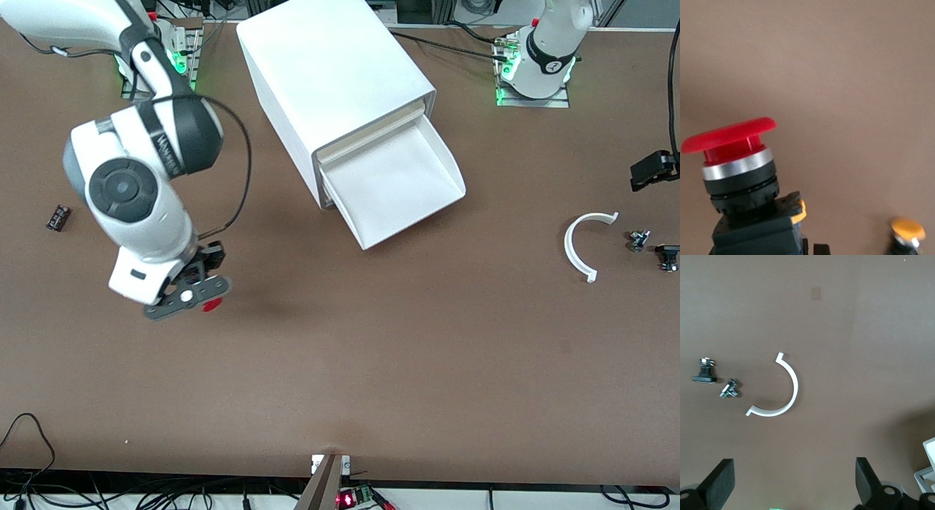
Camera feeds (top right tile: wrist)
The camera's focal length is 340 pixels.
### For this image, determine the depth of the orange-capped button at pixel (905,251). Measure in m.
0.418 m.

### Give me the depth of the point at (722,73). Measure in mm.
370 mm, roughly.

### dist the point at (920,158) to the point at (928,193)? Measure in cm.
Looks like 4.9 cm.

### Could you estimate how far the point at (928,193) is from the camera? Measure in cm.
Roughly 43.2 cm from the viewpoint.

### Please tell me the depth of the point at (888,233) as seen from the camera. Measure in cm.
I'd estimate 43.5 cm.

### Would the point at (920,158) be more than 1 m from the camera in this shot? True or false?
false

